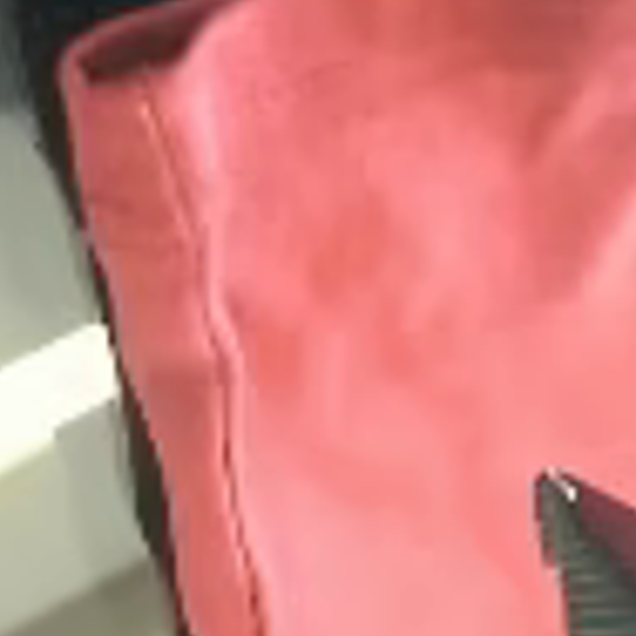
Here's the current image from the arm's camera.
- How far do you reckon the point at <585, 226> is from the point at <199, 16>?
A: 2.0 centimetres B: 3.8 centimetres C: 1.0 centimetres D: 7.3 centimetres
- D
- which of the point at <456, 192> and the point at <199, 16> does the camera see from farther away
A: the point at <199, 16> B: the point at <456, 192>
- B
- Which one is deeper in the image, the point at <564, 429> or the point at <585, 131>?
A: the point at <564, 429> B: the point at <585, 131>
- A
